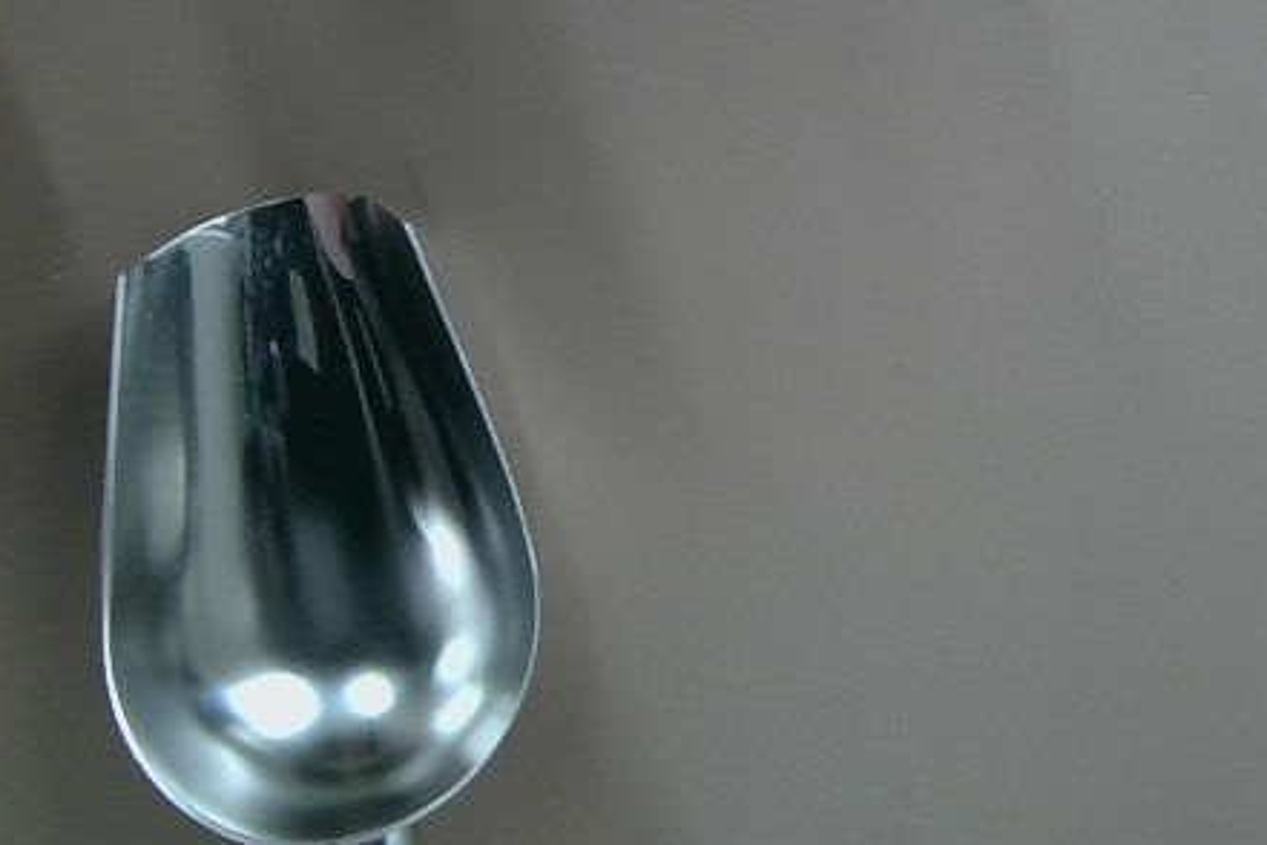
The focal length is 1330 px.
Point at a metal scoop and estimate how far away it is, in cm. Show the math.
Position in the image: (320, 556)
Endpoints: (104, 569), (532, 569)
Apparent size = 532 - 104 = 428 px
True size ≈ 9.7 cm
Distance = focal length * true size / apparent size = 1330 * 9.7 / 428 = 30.1 cm
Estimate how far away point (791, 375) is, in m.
0.34
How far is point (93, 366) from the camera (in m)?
0.33
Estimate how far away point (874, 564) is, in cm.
34.6
